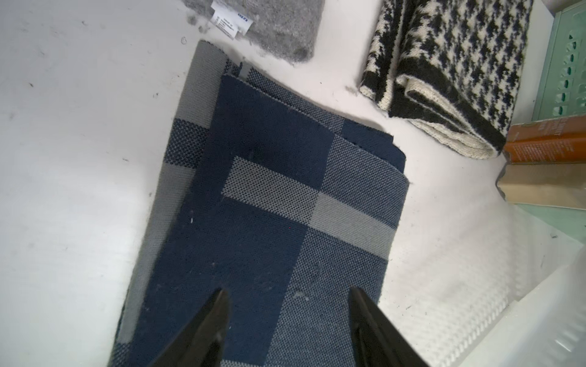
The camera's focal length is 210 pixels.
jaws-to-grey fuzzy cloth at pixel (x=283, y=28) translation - left: 0.5 centimeters / up: 11.3 centimeters / forward: 12.2 centimeters
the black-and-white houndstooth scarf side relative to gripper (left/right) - right
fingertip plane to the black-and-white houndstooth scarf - 15.2 centimeters
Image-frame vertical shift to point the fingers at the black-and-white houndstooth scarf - up
